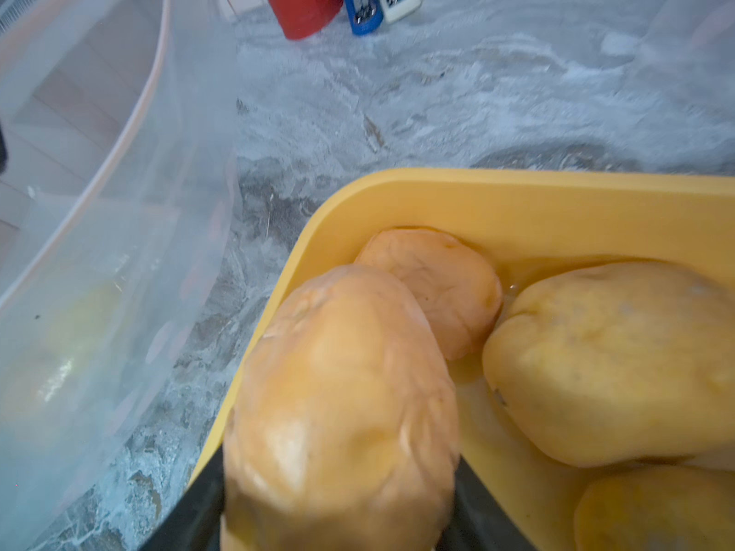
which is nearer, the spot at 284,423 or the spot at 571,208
The spot at 284,423
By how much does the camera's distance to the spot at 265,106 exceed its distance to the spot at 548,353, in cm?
25.0 centimeters
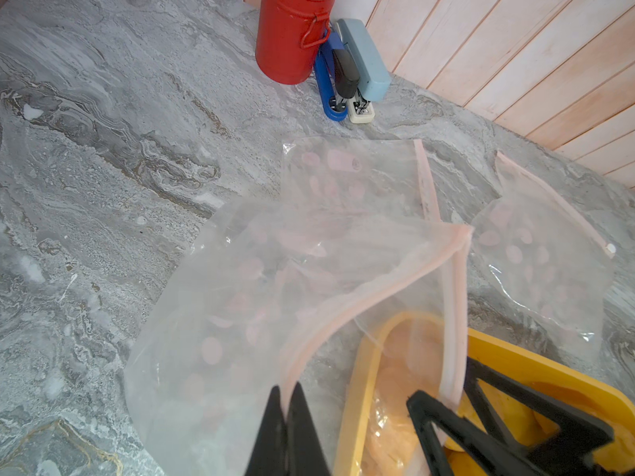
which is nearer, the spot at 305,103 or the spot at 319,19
The spot at 319,19
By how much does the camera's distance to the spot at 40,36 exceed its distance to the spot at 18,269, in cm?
6.7 centimeters
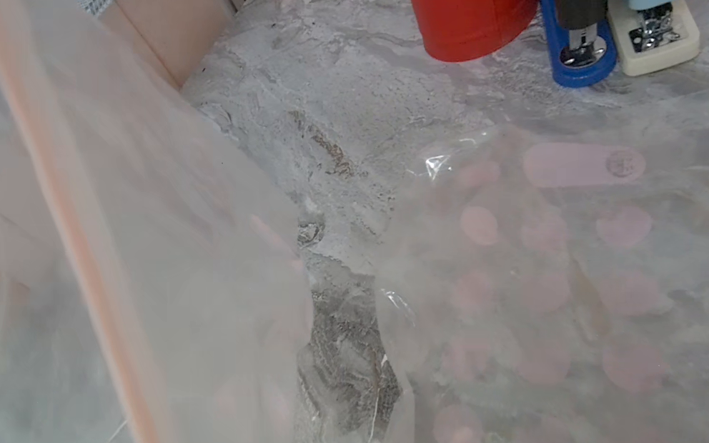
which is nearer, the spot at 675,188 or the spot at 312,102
The spot at 675,188
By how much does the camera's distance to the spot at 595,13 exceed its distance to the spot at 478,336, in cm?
5.0 centimeters
